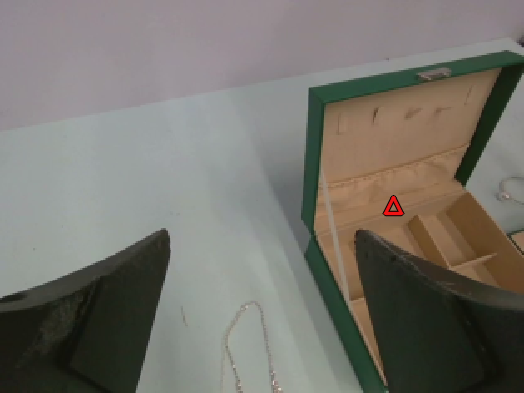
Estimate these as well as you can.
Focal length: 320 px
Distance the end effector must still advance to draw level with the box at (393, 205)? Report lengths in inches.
6.6
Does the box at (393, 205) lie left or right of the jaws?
right
